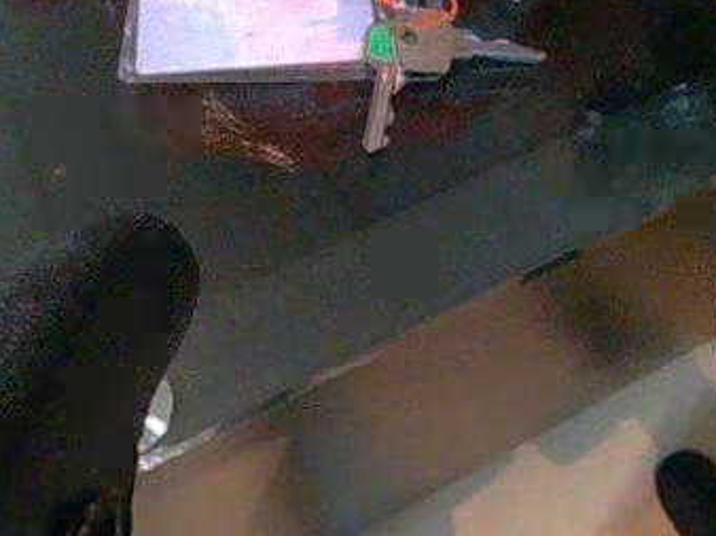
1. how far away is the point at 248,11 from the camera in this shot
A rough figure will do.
0.28 meters
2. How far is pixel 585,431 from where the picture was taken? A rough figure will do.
0.81 meters
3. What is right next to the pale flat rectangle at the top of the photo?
A bunch of keys
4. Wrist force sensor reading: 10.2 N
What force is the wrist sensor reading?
10.2 N
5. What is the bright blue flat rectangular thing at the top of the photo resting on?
The flat rectangular thing is whitish rather than bright blue, and it rests on a dark surface.
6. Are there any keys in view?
Yes, there are keys near the top of the photo.
